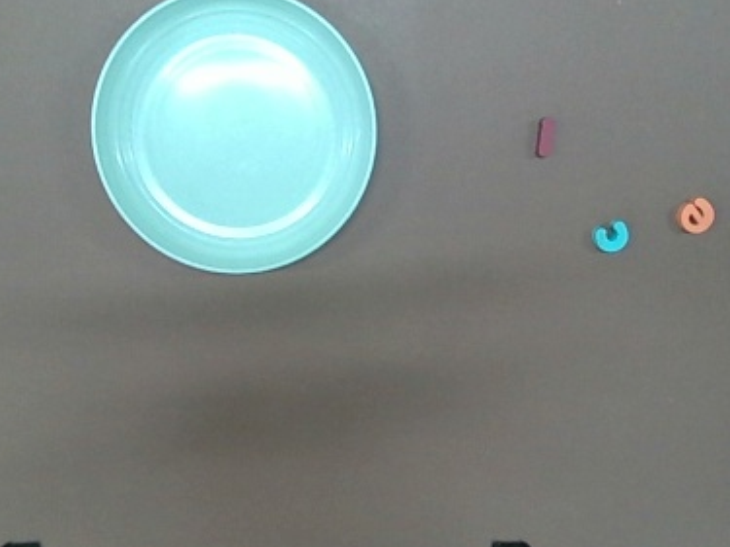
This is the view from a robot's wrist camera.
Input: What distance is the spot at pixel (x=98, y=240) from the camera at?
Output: 54.7 cm
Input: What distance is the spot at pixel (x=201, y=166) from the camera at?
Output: 53.9 cm
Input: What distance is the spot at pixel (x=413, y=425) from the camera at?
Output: 59.9 cm
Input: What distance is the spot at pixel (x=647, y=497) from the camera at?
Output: 63.0 cm
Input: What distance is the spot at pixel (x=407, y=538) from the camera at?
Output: 61.7 cm
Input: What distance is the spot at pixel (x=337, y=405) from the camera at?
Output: 59.0 cm
